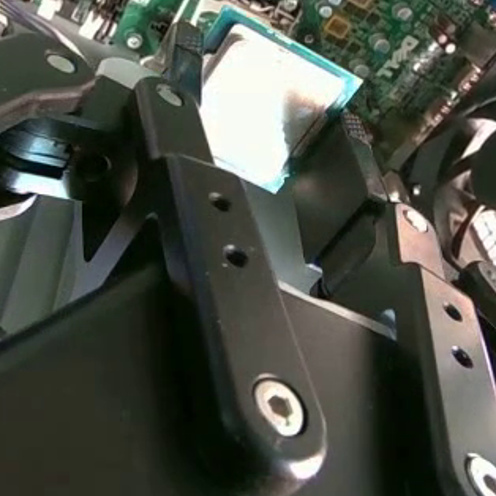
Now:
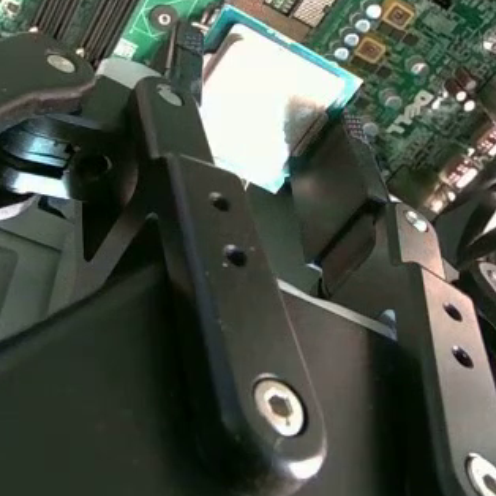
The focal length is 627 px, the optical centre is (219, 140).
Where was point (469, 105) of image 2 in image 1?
[450, 47]
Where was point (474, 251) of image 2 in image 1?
[453, 173]
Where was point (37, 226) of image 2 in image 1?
hidden
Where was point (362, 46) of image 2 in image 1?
out of view
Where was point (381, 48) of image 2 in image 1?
out of view
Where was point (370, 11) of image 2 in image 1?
out of view
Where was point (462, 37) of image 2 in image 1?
out of view
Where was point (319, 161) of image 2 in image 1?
on the gripper
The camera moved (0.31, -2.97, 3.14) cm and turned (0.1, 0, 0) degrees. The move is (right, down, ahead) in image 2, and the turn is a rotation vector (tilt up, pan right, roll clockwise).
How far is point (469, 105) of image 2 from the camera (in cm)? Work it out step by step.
Match in image 1: (450, 47)
Lens distortion: small
With the camera's turn undone = (450, 47) rotated by (-0.1, 0, 0) degrees = (450, 48)
Parallax in y = 48 - 105 = -57 px
Pixels from centre = 48 - 140 = -92 px
Depth = (focal length * move down - pixels from centre * move ahead) / parallax = (627 * (-2.97) - (-92) * 3.14) / (-57) = (-1862.19 - (-288.88)) / (-57) = -1573.31 / (-57) = 27.6 cm
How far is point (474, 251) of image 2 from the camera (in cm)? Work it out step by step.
Match in image 1: (453, 173)
Lens distortion: small
With the camera's turn undone = (453, 173) rotated by (-0.1, 0, 0) degrees = (453, 174)
Parallax in y = 174 - 251 = -77 px
Pixels from centre = 174 - 140 = 34 px
Depth = (focal length * move down - pixels from centre * move ahead) / parallax = (627 * (-2.97) - 34 * 3.14) / (-77) = (-1862.19 - 106.76) / (-77) = -1968.95 / (-77) = 25.6 cm
